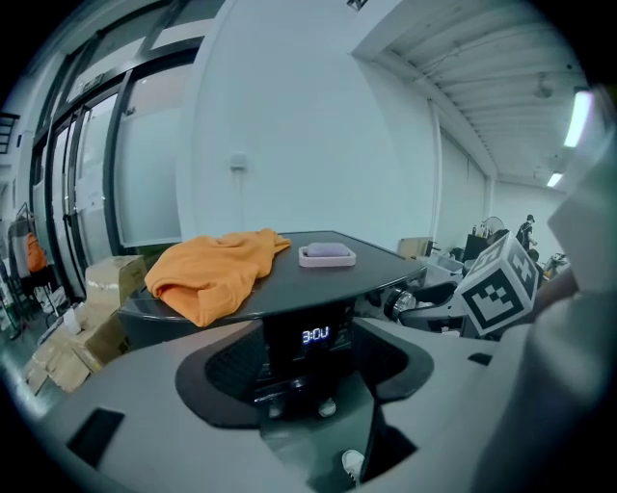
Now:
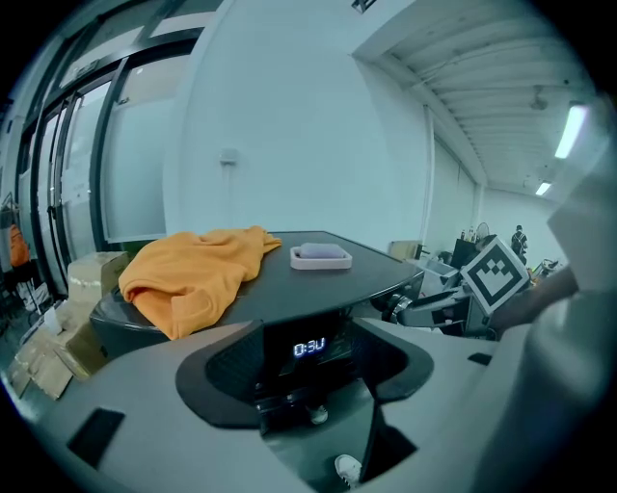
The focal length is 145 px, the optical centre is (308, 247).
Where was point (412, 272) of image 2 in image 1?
[415, 268]
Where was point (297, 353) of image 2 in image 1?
[304, 340]
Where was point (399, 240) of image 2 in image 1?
[409, 237]
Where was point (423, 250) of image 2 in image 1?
[434, 247]
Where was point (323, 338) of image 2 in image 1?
[327, 327]
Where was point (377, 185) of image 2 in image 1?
[384, 183]
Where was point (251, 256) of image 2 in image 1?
[263, 256]
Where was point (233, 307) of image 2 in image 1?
[249, 300]
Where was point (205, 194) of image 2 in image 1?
[217, 199]
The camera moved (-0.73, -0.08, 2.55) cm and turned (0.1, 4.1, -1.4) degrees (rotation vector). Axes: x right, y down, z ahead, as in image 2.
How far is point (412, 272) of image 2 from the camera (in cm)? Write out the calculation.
Match in image 1: (415, 268)
Lens distortion: too large to triangulate
Depth by eye ≈ 26.0 cm
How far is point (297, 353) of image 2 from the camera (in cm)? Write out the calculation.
Match in image 1: (304, 340)
Lens distortion: too large to triangulate
Depth by eye ≈ 15.7 cm
